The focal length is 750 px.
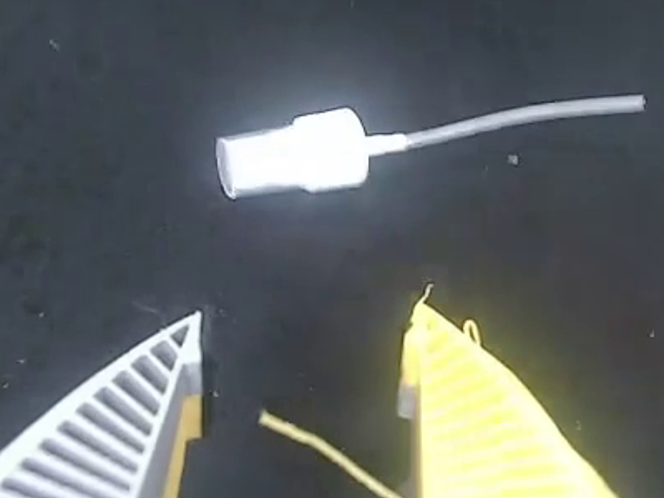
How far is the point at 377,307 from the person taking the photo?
237 mm

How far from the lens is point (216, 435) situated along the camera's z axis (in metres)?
0.21

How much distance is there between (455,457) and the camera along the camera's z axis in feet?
0.33

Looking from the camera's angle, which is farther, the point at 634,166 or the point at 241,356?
the point at 634,166

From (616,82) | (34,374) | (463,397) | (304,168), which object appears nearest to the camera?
(463,397)

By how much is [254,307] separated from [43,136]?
8.2 centimetres

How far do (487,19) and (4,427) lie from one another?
0.22m

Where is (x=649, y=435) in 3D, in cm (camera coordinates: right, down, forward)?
(10.1, 5.9, 24.8)

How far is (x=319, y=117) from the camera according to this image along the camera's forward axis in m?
0.25

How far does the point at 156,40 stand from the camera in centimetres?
24.6

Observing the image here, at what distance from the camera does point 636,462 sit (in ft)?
0.80

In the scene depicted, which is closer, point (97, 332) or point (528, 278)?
point (97, 332)

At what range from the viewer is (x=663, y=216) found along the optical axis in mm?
282

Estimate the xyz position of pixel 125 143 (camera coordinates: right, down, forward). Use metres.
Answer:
(-0.064, -0.033, 0.230)

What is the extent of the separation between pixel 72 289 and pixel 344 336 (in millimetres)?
81

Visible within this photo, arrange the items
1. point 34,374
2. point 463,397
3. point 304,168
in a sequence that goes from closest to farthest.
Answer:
1. point 463,397
2. point 34,374
3. point 304,168

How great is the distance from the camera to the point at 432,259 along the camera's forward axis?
248mm

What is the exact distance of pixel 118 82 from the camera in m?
0.24

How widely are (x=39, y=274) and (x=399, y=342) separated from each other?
108mm

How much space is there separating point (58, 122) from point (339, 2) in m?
0.11

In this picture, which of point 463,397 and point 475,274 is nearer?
point 463,397

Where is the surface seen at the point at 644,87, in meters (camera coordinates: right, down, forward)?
(0.123, -0.064, 0.304)

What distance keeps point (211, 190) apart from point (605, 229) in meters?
0.14
